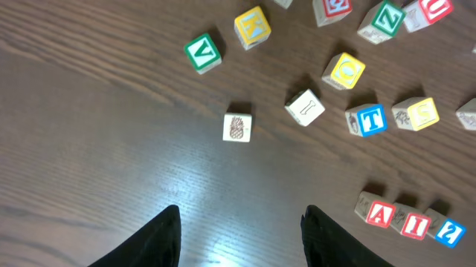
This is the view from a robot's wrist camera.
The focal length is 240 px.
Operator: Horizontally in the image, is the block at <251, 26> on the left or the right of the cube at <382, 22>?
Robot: left
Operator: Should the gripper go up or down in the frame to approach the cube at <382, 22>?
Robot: up
